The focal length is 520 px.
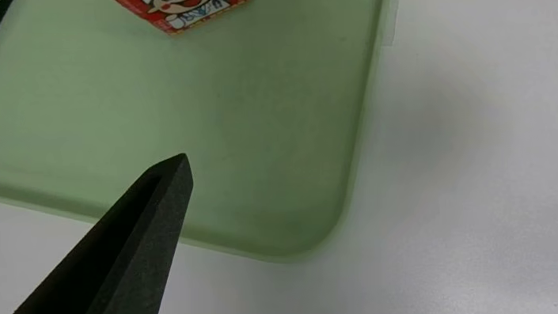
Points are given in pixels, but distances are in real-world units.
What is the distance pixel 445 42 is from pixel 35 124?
0.210m

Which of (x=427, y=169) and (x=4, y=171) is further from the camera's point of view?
(x=4, y=171)

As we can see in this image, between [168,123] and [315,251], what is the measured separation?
96 mm

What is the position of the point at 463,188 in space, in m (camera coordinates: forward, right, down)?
(0.229, 0.085, 0.015)

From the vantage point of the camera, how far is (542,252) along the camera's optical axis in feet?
0.719

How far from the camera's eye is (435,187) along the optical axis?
232 mm

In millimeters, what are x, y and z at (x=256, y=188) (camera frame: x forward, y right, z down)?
(252, -10, 16)

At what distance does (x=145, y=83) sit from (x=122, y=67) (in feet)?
0.048

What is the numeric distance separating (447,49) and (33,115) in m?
0.211

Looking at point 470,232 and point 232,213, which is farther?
point 232,213

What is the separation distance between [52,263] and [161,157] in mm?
83

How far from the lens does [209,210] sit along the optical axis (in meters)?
0.258

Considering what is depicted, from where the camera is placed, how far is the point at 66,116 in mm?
278

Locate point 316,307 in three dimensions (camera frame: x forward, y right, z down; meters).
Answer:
(0.244, 0.018, 0.073)

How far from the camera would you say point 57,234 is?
0.279 metres

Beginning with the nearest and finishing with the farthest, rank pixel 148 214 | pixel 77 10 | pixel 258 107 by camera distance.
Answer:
pixel 148 214 → pixel 258 107 → pixel 77 10

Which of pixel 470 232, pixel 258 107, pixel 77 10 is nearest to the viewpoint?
pixel 470 232

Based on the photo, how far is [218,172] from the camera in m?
0.257

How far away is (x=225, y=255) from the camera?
25.6 centimetres

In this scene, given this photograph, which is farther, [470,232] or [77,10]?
[77,10]

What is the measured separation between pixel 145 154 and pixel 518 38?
0.614ft

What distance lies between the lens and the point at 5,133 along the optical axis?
286 mm

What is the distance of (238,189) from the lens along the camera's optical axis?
25.4 cm
